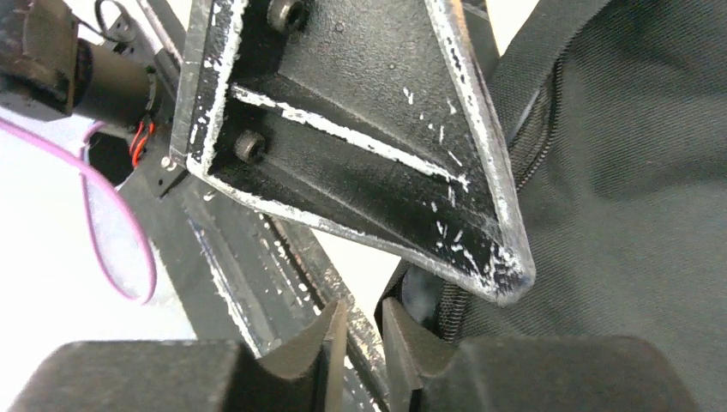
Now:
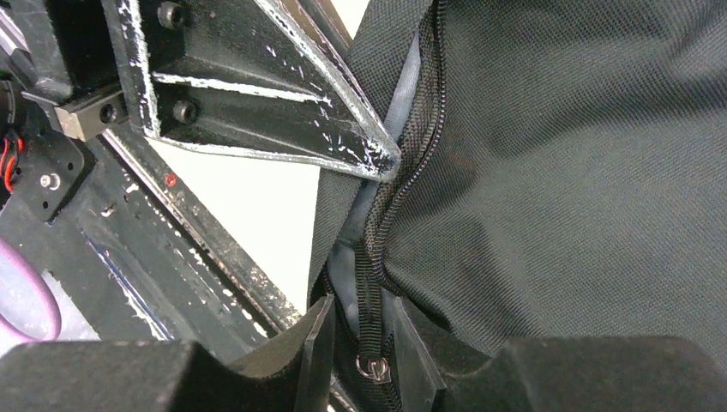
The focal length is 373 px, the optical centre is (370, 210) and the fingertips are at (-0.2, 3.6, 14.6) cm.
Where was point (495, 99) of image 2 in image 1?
[603, 143]
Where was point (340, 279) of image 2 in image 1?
[415, 288]
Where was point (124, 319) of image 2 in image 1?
[207, 295]
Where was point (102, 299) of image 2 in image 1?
[191, 272]
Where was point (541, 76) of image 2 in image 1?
[654, 126]
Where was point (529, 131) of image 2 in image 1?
[636, 179]
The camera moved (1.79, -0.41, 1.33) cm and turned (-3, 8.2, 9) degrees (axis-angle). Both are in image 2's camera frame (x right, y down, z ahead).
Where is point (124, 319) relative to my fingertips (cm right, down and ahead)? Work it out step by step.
Match in image 1: (207, 295)
Lens distortion: small
Without the rotation = (207, 295) rotated by (3, -8.2, -9) degrees = (157, 310)
Parallax in x = 157 − 124 = 33 px
Pixels from centre = 157 − 370 = -213 px
Depth = (focal length × move right − pixels from centre × move ahead) ÷ parallax = (373 × 1.79 − (-213) × 1.33) ÷ 33 = (667.67 − (-283.29)) ÷ 33 = 950.96 ÷ 33 = 28.8 cm
Right of the camera ≈ -19.2 cm
Down from the camera ≈ 8.5 cm
Offset = (right, down, depth) − fingertips = (-19.2, 8.5, 28.8) − (-0.2, 3.6, 14.6) = (-19.0, 4.9, 14.2) cm
Between the fingers? no
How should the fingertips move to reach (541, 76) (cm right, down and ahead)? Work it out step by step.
Match in image 1: (654, 126)
Lens distortion: small, but the shift is too small to rely on once the turn is undone
Depth ≈ 13.9 cm
Right of the camera = (x − centre x) × depth ÷ focal length = (541 − 370) × 13.9 ÷ 373 = 6.4 cm
Down from the camera = (y − centre y) × depth ÷ focal length = (76 − 210) × 13.9 ÷ 373 = -5.0 cm
Offset = (right, down, depth) − fingertips = (6.4, -5.0, 13.9) − (-0.2, 3.6, 14.6) = (6.6, -8.6, -0.7) cm
Between the fingers? no
